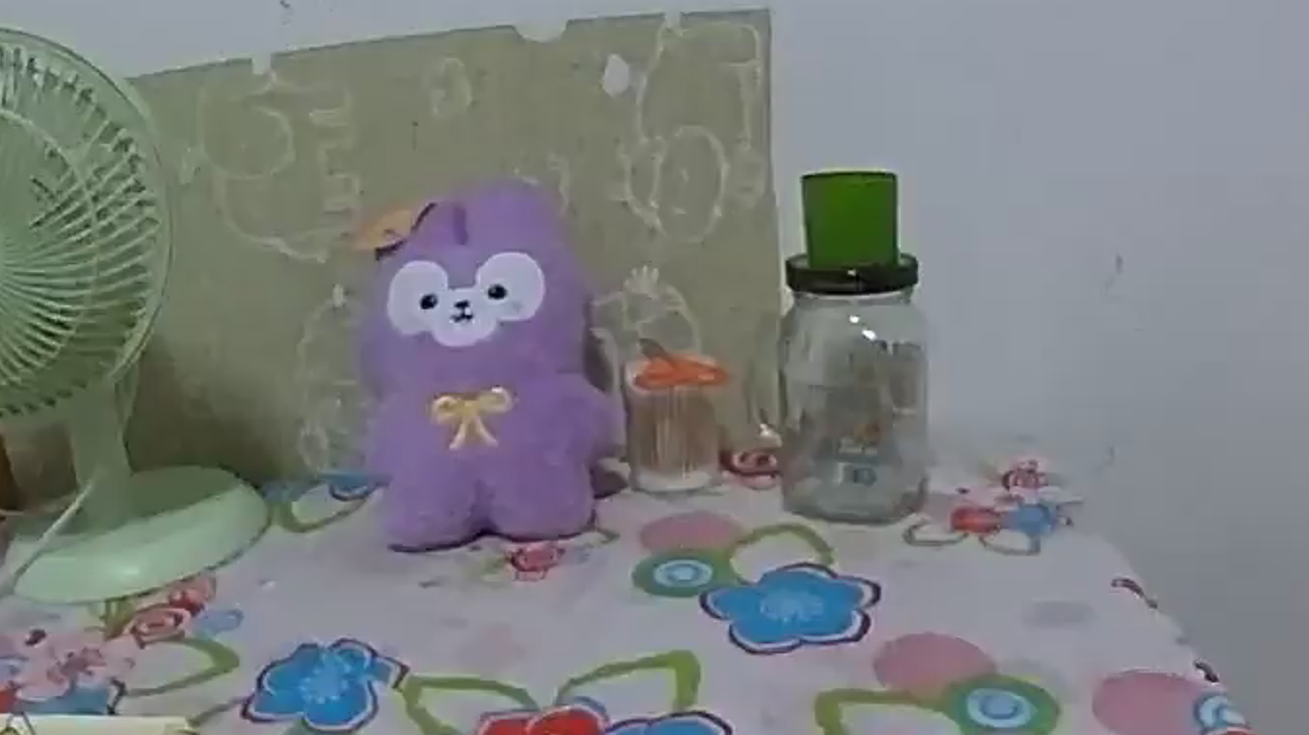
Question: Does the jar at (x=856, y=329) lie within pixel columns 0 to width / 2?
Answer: No

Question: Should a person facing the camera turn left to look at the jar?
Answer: Yes

